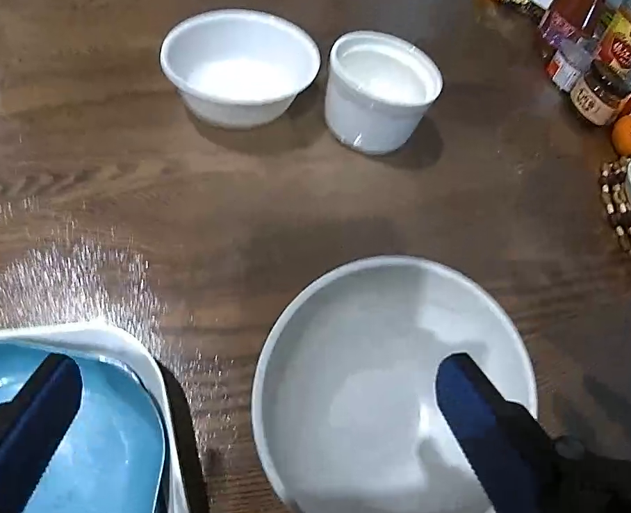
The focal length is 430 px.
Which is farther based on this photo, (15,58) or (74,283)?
(15,58)

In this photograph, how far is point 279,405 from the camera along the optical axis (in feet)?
0.587

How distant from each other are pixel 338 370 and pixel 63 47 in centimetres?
37.3

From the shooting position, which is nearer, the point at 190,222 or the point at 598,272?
the point at 190,222

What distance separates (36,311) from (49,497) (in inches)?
4.33

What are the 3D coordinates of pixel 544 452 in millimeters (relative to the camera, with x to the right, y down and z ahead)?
(48, 40, 72)

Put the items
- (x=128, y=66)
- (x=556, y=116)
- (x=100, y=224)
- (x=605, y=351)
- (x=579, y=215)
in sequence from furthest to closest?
1. (x=556, y=116)
2. (x=579, y=215)
3. (x=128, y=66)
4. (x=605, y=351)
5. (x=100, y=224)

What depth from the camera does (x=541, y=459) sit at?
7.0cm

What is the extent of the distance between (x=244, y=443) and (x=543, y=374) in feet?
0.676

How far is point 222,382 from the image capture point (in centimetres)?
22.0

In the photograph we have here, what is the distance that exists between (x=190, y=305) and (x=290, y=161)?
129mm

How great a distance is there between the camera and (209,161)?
0.287 meters

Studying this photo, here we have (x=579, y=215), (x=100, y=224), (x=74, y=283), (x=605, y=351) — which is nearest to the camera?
(x=74, y=283)

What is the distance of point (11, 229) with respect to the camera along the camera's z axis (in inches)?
9.00

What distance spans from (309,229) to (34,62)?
30.4cm

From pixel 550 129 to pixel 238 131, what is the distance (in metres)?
0.336

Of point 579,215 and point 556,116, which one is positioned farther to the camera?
point 556,116

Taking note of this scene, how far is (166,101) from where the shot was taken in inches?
12.06

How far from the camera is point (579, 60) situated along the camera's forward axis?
416 mm

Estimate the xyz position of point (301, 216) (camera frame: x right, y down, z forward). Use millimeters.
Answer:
(-9, -26, 281)

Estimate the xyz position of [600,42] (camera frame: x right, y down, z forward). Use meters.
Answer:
(0.412, -0.287, 0.442)

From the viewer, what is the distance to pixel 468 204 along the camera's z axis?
1.046ft

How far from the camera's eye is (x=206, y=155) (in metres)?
0.288
